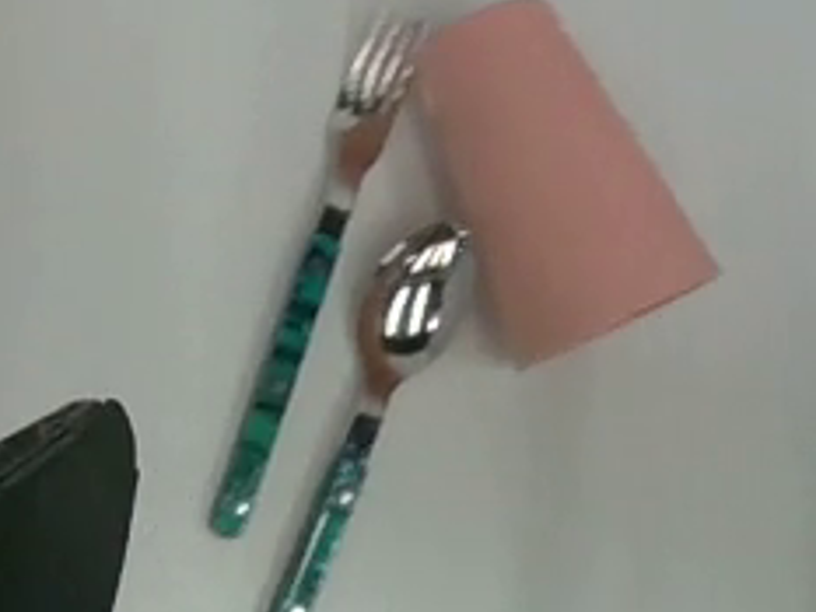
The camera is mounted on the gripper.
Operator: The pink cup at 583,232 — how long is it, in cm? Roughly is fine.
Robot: ~13 cm
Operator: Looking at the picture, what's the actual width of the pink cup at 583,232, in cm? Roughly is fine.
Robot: ~7 cm
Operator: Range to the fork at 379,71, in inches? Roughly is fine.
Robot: ~22 in
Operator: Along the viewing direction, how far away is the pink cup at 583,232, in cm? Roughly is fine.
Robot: ~49 cm
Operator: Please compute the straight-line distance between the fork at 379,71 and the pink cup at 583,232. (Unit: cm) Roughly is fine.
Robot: ~11 cm
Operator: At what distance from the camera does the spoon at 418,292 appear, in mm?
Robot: ~523 mm
